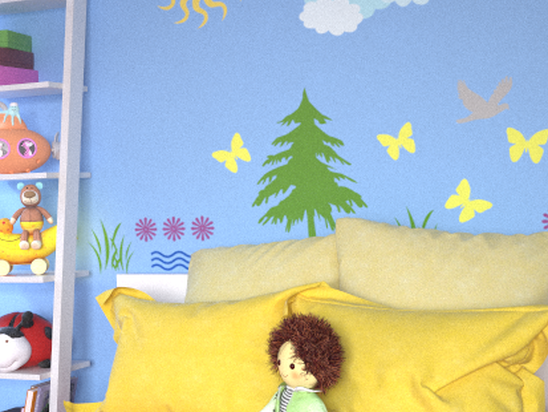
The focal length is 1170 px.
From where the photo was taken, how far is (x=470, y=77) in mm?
3223

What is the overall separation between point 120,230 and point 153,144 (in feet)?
0.96

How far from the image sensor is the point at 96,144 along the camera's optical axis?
12.0 feet

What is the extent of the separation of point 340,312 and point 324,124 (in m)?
0.80

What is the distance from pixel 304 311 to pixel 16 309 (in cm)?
137

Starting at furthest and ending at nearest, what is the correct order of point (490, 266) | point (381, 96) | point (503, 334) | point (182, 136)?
1. point (182, 136)
2. point (381, 96)
3. point (490, 266)
4. point (503, 334)

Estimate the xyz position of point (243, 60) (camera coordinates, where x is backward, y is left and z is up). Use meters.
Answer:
(-3.47, 0.09, 0.43)

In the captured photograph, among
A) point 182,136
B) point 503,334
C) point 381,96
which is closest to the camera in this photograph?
point 503,334

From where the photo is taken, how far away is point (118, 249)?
3.64m

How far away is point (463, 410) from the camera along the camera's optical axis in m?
2.51

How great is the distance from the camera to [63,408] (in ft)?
11.2

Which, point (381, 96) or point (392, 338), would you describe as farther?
point (381, 96)

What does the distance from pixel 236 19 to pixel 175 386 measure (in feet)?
3.94

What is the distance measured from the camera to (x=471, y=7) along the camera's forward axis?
3.22 metres

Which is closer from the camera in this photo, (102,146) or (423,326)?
(423,326)

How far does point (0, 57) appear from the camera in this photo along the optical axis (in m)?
3.54

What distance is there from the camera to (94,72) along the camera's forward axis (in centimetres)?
366

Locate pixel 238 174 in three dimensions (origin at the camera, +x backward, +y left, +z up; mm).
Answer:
(-3483, 108, 92)

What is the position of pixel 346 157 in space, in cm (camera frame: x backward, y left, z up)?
(-336, -20, 14)

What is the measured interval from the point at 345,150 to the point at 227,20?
0.53 meters

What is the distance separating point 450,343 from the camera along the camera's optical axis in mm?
2580

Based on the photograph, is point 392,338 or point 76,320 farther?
point 76,320

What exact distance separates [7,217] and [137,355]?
44.2 inches
